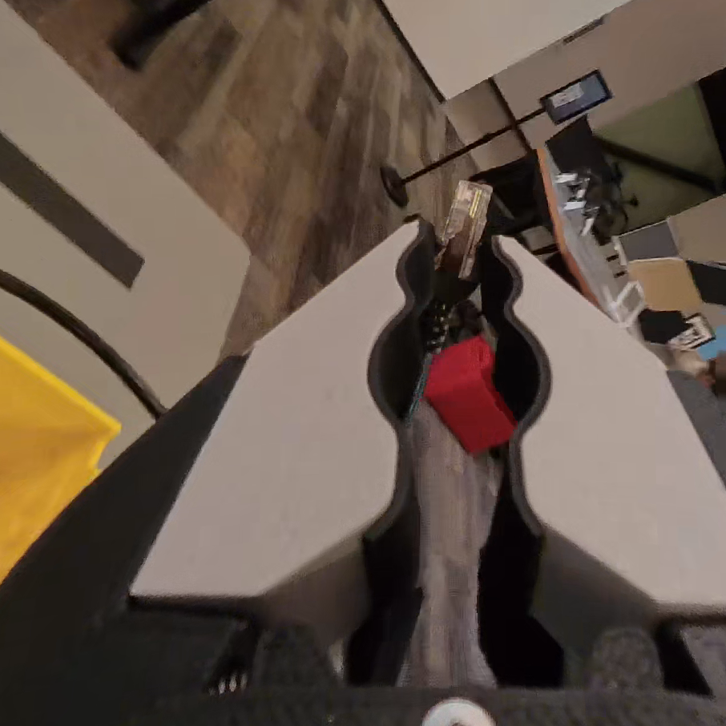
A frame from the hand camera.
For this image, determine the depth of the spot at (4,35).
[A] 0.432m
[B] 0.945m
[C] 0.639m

C

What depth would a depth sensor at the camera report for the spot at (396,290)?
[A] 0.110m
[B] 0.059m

A

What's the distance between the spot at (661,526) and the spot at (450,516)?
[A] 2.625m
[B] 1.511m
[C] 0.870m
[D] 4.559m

A

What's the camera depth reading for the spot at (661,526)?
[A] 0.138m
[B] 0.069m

B

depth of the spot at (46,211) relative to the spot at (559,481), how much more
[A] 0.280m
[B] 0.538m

B

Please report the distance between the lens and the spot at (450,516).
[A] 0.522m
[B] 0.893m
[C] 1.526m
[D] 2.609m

D

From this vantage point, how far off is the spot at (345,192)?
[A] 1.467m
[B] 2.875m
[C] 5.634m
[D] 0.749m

B

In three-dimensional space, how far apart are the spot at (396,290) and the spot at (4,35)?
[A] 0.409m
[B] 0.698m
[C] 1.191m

B

